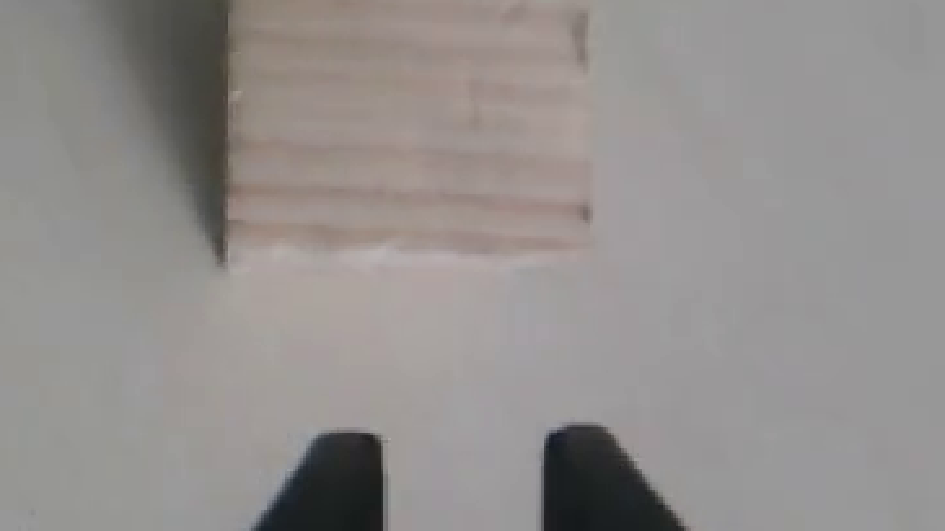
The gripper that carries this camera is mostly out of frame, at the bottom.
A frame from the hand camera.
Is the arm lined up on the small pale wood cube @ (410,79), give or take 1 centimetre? No
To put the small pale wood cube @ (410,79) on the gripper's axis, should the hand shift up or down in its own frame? It's up in the gripper's frame.
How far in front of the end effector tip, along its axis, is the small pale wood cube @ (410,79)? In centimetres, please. 6.7 centimetres from the fingertips.
